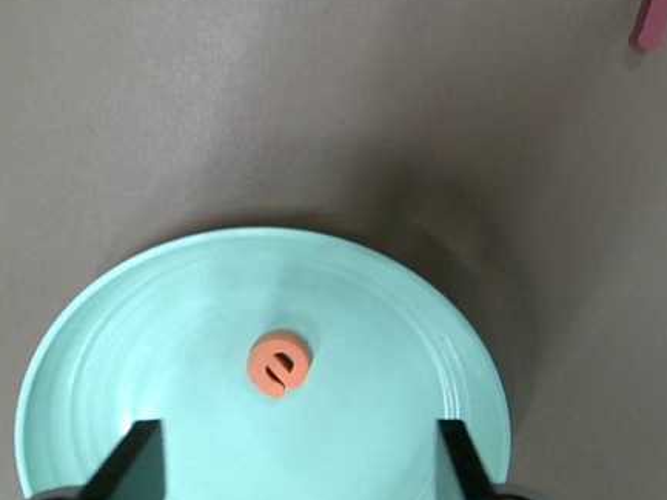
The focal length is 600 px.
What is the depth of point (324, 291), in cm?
23.6
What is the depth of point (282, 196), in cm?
23.8
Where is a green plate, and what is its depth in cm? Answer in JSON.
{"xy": [307, 483], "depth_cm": 26.2}
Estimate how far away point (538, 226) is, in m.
0.245
